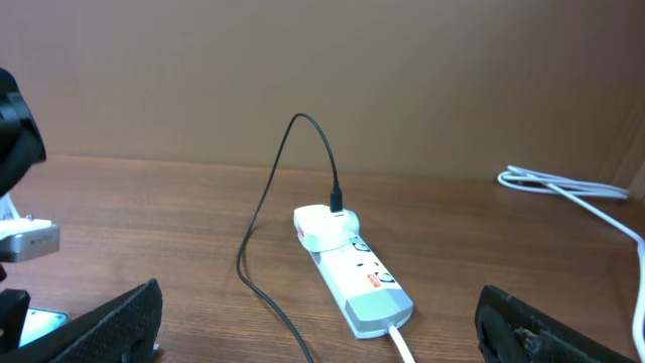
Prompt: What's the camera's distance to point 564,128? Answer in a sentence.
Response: The depth of point 564,128 is 581mm.

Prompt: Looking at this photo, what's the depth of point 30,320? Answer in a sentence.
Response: In camera coordinates, point 30,320 has a depth of 293mm.

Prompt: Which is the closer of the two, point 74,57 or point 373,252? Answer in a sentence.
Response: Depth-wise, of point 74,57 and point 373,252, the nearer is point 373,252.

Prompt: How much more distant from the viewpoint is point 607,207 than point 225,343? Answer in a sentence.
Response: Taking point 225,343 as the reference, point 607,207 is farther away by 266mm.

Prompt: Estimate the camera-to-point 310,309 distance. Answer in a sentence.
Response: Looking through the camera, point 310,309 is about 330mm away.

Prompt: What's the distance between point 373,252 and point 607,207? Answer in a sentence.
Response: Measured point to point, point 373,252 and point 607,207 are 450mm apart.

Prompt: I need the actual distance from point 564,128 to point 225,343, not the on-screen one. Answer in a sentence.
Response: Between point 564,128 and point 225,343, the distance is 645mm.

